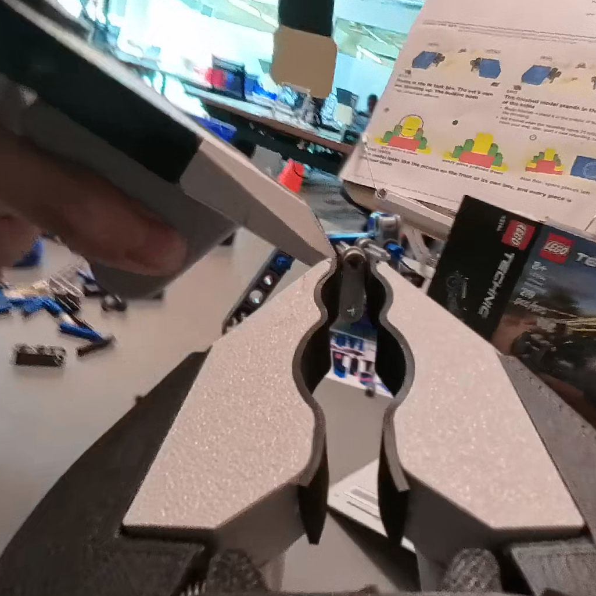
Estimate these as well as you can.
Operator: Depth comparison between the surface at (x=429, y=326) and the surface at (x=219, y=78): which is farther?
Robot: The surface at (x=219, y=78).
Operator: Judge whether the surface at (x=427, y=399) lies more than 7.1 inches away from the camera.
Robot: Nope.
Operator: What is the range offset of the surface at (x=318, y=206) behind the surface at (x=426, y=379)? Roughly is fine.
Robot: 171 inches.
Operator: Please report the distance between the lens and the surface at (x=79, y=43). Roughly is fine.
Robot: 5 inches.
